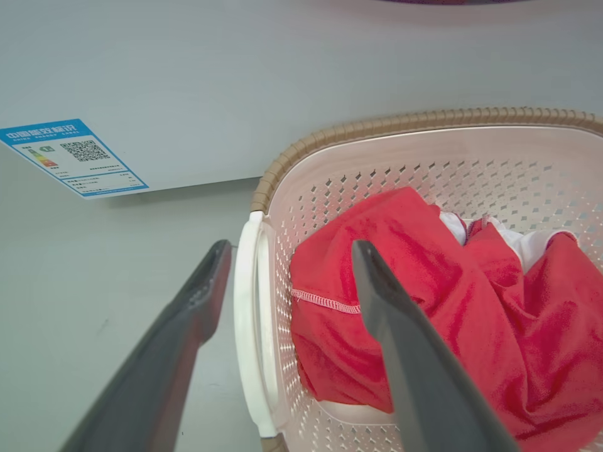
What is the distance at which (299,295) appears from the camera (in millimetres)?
230

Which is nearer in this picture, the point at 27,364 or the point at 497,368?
the point at 497,368

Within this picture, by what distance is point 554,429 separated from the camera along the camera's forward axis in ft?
0.599

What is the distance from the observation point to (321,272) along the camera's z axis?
0.232m

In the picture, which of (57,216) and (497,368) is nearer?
(497,368)

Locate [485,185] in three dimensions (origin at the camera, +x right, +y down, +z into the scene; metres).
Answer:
(0.165, -0.036, 0.279)

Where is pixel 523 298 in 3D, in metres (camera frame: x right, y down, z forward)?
(0.167, 0.054, 0.229)

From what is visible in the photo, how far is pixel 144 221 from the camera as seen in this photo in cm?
33.9

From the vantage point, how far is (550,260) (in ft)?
0.788

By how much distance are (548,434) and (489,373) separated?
50mm

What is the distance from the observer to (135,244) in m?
0.327

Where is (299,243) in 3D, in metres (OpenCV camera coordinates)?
(-0.002, 0.015, 0.255)

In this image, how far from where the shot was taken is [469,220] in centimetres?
30.4

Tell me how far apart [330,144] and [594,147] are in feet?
0.654

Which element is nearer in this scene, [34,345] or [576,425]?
[576,425]

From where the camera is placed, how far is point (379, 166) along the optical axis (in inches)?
9.88

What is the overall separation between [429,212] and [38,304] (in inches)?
15.25

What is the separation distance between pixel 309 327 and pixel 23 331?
295mm

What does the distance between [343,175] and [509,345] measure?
16.4 cm

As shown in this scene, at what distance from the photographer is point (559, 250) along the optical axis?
0.245 metres

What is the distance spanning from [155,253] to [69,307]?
10.0 centimetres
